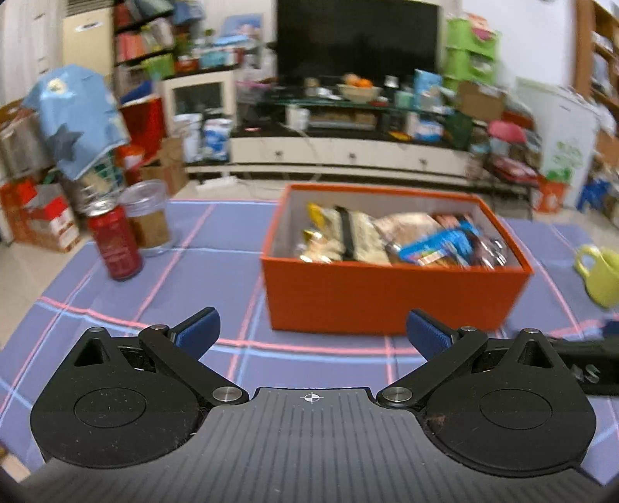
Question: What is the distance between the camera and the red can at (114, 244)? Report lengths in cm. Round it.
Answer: 34 cm

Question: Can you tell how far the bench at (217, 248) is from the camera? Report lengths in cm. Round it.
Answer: 45 cm

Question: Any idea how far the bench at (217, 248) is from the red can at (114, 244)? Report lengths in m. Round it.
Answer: 0.17 m

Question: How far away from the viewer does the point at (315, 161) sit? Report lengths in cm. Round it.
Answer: 157 cm

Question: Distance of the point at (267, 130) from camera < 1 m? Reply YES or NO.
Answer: NO

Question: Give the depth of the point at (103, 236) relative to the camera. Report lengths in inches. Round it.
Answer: 13 in

